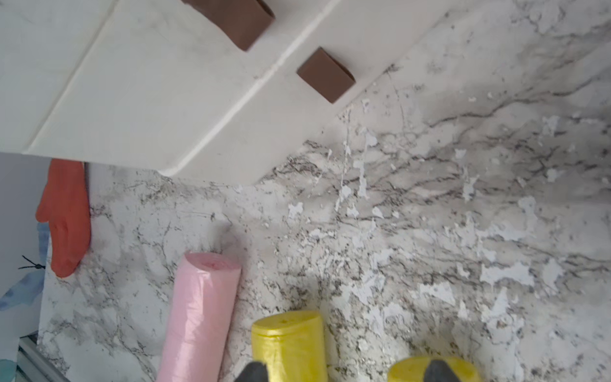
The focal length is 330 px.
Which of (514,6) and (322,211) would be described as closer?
(514,6)

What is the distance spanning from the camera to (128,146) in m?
0.198

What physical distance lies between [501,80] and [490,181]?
0.056 metres

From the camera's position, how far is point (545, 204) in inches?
6.65

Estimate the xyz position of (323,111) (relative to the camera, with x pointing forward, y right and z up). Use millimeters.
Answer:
(239, 14, 54)

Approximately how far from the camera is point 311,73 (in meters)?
0.195

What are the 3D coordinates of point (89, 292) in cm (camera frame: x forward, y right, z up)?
(46.2, -28.4, -12.6)

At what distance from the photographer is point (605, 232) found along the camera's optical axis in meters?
0.153

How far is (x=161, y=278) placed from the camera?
1.217 feet

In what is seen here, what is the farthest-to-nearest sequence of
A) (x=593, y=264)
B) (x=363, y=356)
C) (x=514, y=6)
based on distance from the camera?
(x=363, y=356) → (x=514, y=6) → (x=593, y=264)

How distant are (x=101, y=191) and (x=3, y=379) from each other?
366mm

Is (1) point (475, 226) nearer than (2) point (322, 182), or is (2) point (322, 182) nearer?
(1) point (475, 226)

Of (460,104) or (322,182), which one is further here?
(322,182)

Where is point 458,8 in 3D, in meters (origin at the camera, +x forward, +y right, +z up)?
(0.203, 0.099, 0.109)

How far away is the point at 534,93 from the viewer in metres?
0.175

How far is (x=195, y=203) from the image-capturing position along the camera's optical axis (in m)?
0.345

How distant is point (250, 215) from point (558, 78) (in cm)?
24.0

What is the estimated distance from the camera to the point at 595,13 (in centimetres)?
16.1

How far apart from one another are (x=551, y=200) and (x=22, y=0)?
242 millimetres

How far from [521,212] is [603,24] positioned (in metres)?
0.100

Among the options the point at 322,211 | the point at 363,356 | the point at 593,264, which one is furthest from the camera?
the point at 322,211

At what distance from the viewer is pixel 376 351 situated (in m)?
0.221

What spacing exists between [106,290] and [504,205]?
459 millimetres
